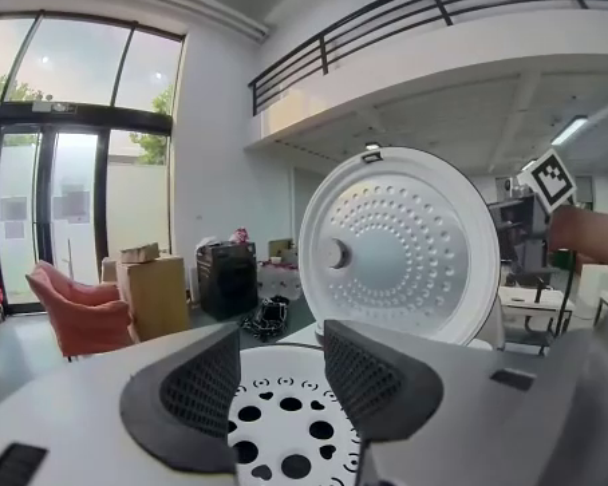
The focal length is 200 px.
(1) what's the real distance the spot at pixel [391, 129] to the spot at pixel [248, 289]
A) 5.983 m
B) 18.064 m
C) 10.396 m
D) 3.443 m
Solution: D
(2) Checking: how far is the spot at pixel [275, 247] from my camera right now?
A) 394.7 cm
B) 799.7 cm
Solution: A
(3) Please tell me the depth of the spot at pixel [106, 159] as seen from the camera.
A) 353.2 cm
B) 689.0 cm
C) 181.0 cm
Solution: C
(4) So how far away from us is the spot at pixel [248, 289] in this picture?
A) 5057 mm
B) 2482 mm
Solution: B
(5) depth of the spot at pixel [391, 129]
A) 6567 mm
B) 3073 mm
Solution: B
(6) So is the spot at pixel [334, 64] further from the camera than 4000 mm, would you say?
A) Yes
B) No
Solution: B
